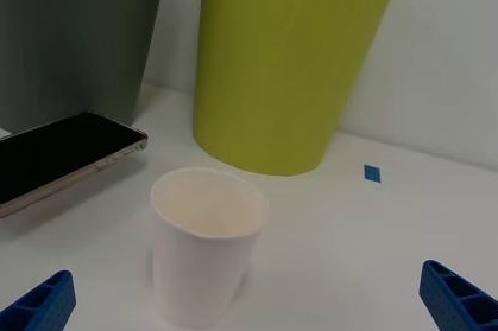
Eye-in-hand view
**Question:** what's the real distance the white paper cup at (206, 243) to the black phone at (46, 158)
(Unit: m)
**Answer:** 0.181 meters

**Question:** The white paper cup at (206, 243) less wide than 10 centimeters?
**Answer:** yes

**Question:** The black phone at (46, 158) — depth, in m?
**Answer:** 0.363 meters

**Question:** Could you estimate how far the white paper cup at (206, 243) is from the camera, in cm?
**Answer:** 25.1 centimeters

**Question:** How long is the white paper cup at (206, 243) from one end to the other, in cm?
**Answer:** 9.9 centimeters

